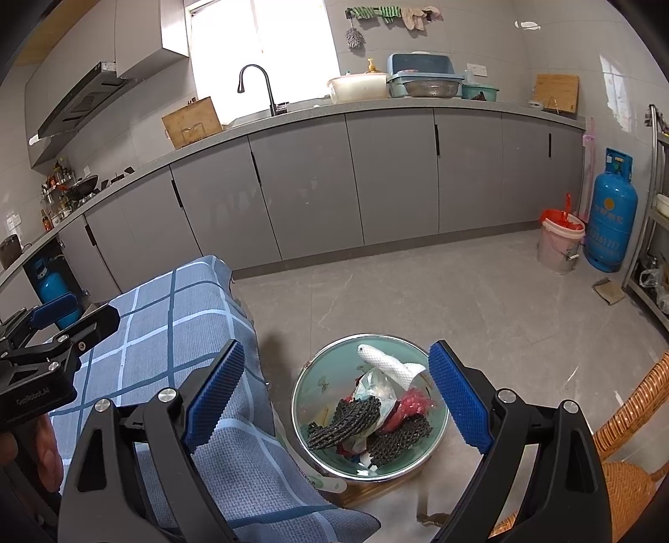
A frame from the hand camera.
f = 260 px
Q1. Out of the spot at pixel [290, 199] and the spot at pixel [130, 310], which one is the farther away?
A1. the spot at pixel [290, 199]

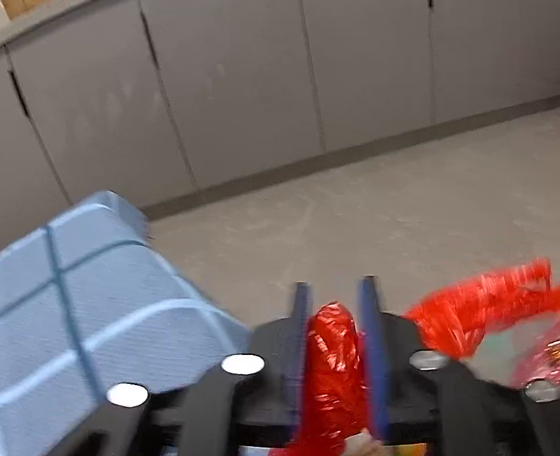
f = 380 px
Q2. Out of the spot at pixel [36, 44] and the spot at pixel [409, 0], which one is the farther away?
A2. the spot at pixel [409, 0]

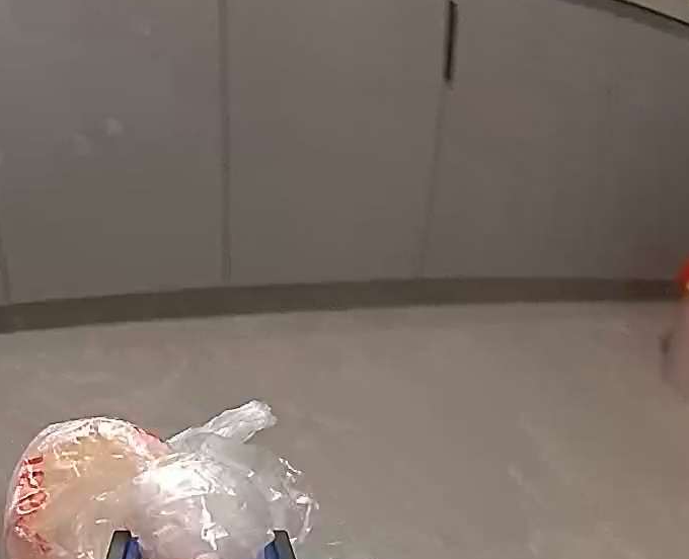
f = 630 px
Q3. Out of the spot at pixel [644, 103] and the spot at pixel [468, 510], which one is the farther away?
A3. the spot at pixel [644, 103]

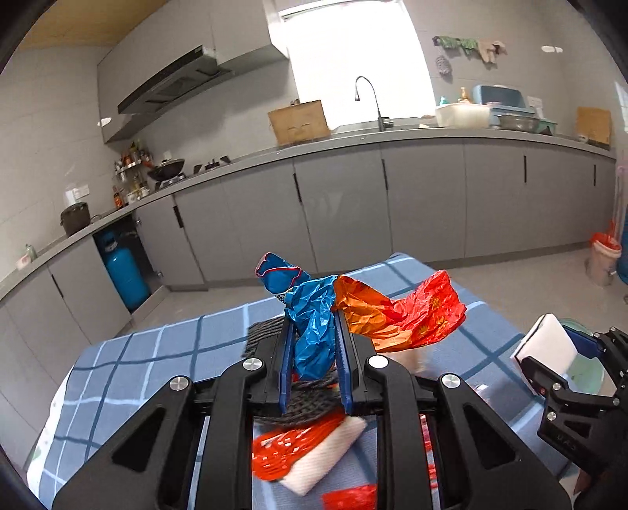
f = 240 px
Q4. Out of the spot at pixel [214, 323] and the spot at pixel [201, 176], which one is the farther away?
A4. the spot at pixel [201, 176]

